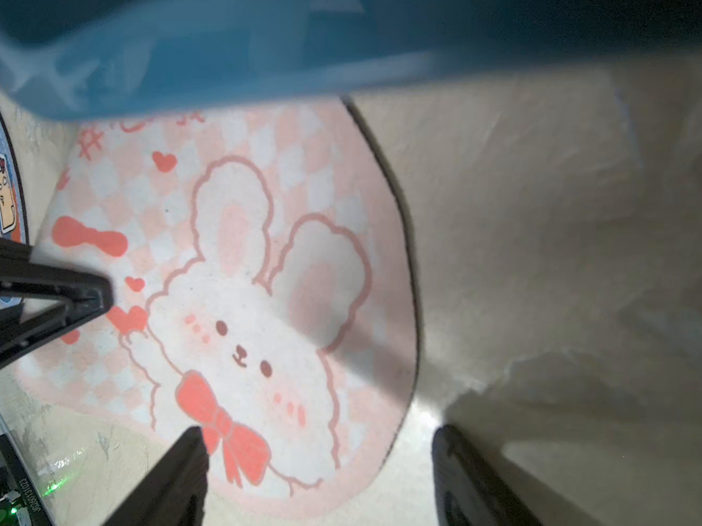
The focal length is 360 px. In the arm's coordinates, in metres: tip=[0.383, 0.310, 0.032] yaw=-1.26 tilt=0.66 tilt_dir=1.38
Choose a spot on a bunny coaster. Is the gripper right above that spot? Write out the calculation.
Bunny coaster: at (233, 216)
Where the gripper would land: (359, 413)
Offset right in the image ≈ -0.049 m
Offset up in the image ≈ 0.057 m
Image right, in the arm's axes = (cos(yaw), sin(yaw)) = (cos(-1.26), sin(-1.26)) = (0.306, -0.952)
Image up, in the arm's axes = (-sin(yaw), cos(yaw)) = (0.952, 0.306)
Move = offset right · image right + offset up · image up = -0.049 · (0.306, -0.952) + 0.057 · (0.952, 0.306) = (0.039, 0.064) m
Target = tip + move = (0.383, 0.310) + (0.039, 0.064) = (0.422, 0.374) m
Distance to move = √(0.039² + 0.064²) = 0.075 m
Lined up (within 0.02 m)? 0.075 ≥ 0.02, so no
